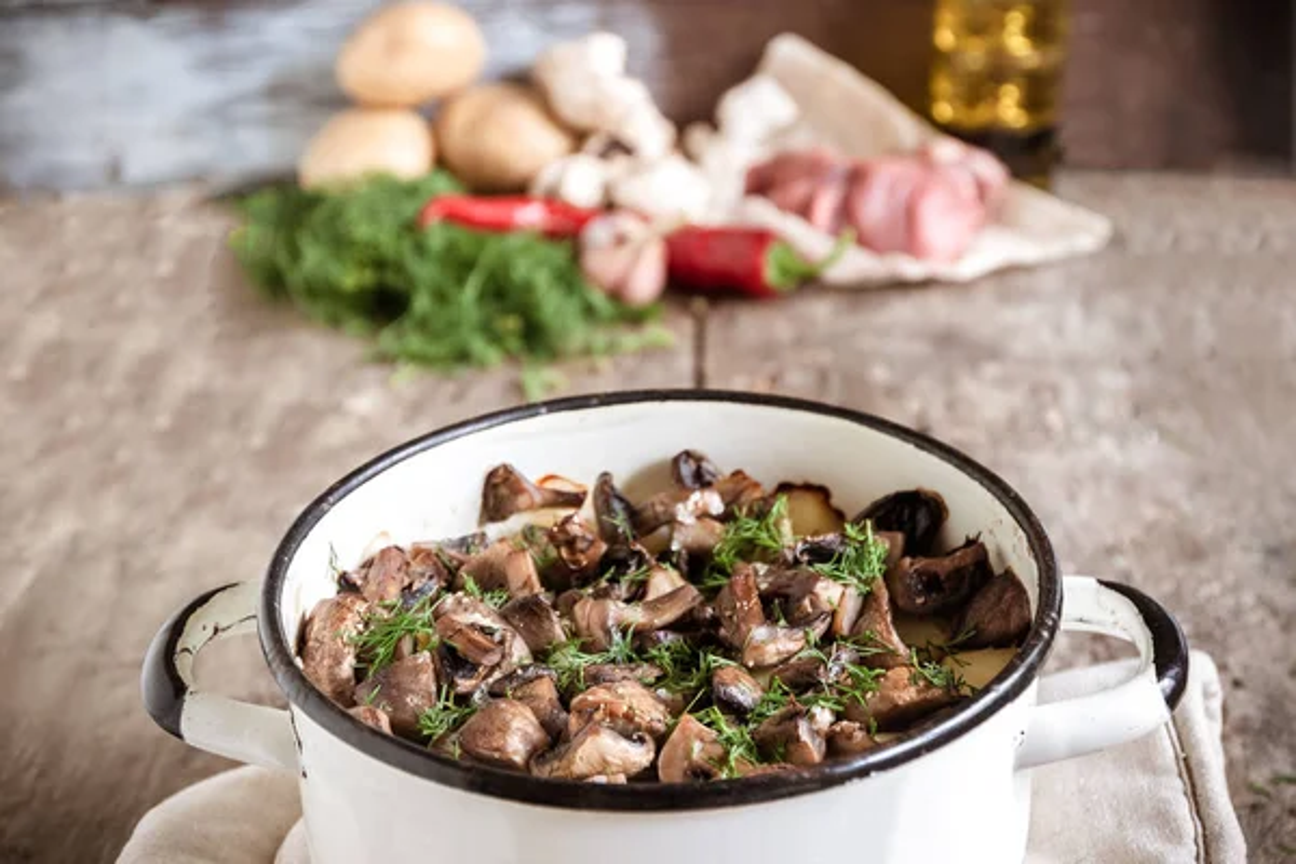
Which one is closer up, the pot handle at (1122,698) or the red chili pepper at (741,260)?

the pot handle

